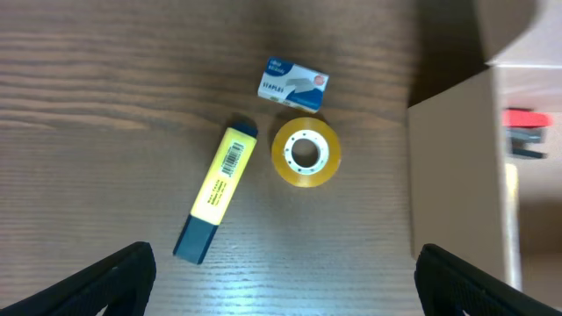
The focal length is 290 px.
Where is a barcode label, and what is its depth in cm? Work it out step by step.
Location: (237, 147)
Edge pixels: (225, 174), (239, 143)
Size in the image = sqrt((239 - 225)^2 + (174 - 143)^2) = 34 px
Physical size ≈ 2.7 cm
Depth = focal length * physical size / size in the image = 290 * 2.7 / 34 = 23.0 cm
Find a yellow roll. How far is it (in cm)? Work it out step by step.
Location: (309, 128)
Edge pixels: (271, 152), (340, 152)
Size in the image = 340 - 271 = 69 px
Physical size ≈ 5.5 cm
Depth = focal length * physical size / size in the image = 290 * 5.5 / 69 = 23.1 cm
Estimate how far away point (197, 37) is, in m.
0.24
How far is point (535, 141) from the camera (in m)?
0.24
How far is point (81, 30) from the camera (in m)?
0.24
